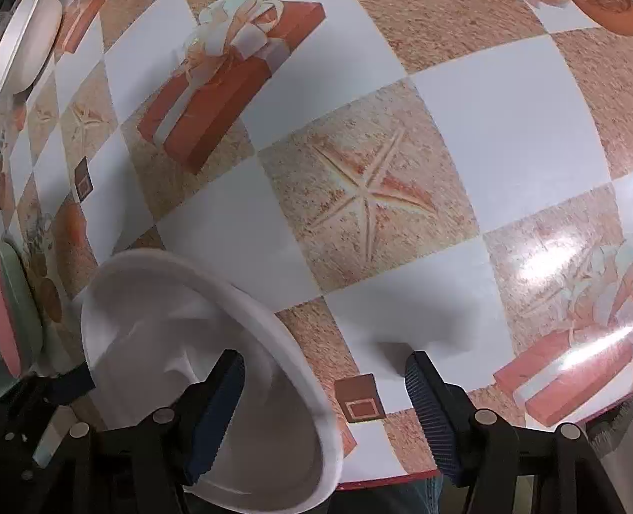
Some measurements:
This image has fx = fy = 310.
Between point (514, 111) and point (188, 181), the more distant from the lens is point (188, 181).
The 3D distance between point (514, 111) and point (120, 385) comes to 23 centimetres.
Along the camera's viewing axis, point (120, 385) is 14 centimetres out.
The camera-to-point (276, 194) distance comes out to 12 centimetres.
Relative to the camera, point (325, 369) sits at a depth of 14 centimetres.
